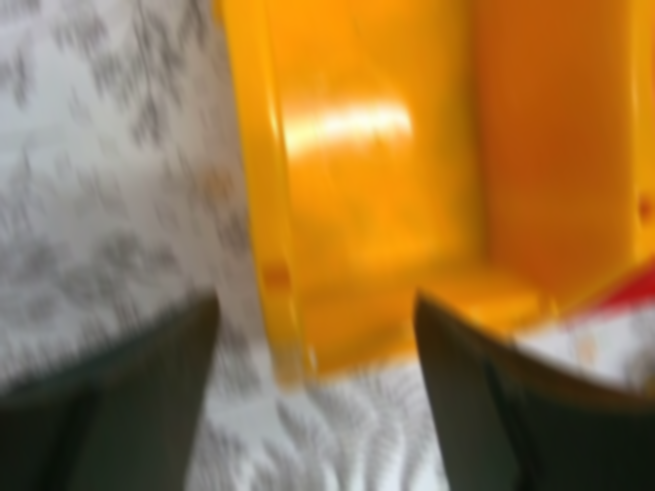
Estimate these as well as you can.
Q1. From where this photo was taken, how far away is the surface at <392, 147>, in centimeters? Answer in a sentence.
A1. The camera is separated from the surface at <392, 147> by 18.9 centimeters.

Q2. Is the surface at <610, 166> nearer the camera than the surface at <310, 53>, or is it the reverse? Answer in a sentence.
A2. Weighing the surface at <610, 166> against the surface at <310, 53> for camera distance, the nearer is the surface at <610, 166>.

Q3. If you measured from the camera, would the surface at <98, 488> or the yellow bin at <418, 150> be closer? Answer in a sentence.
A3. The nearer to the camera, of the surface at <98, 488> and the yellow bin at <418, 150>, is the surface at <98, 488>.

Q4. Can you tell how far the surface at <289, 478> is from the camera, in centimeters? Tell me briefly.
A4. The surface at <289, 478> sits 20.5 centimeters from the camera.

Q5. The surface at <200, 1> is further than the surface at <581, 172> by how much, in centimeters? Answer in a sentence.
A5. The extra depth of the surface at <200, 1> over the surface at <581, 172> is 2.2 centimeters.

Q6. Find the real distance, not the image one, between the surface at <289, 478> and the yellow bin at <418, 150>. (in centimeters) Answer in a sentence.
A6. The direct distance between the surface at <289, 478> and the yellow bin at <418, 150> works out to 16.4 centimeters.

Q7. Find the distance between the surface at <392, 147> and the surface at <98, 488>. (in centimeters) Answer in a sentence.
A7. Between the surface at <392, 147> and the surface at <98, 488>, the distance is 15.9 centimeters.

